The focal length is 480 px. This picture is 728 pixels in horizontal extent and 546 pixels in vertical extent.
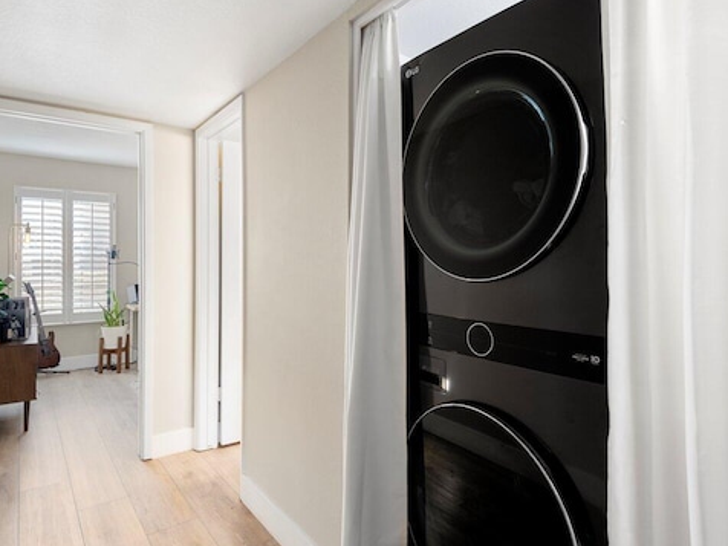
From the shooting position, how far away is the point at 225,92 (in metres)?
2.67

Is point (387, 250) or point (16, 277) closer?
point (387, 250)

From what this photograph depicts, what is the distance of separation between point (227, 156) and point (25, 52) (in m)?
1.35

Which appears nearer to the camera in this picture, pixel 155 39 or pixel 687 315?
pixel 687 315

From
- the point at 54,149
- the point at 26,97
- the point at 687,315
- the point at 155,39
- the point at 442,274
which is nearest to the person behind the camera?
the point at 687,315

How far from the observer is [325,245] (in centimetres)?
193

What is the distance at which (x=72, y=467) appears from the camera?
10.2 feet

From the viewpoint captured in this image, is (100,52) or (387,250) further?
(100,52)

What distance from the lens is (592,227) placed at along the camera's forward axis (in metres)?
0.97

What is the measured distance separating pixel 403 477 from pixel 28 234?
570cm

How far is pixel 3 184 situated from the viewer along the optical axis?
5390 millimetres

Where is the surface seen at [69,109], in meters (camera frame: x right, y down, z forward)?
(-1.77, -0.99, 2.99)

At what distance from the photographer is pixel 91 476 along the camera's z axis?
2.97 metres

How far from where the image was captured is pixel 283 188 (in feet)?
7.33

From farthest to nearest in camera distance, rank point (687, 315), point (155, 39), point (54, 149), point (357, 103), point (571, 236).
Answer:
point (54, 149), point (155, 39), point (357, 103), point (571, 236), point (687, 315)

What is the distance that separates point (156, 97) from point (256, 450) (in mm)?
2002

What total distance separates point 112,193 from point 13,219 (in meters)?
1.04

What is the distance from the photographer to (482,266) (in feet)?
3.89

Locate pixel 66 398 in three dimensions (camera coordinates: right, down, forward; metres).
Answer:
(-2.77, 1.17, 4.63)

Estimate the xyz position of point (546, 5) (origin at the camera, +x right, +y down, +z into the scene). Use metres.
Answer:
(0.40, -0.59, 1.05)

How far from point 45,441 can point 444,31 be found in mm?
3758

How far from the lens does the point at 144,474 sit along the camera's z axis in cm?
299

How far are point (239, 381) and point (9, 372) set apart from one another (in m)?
1.68
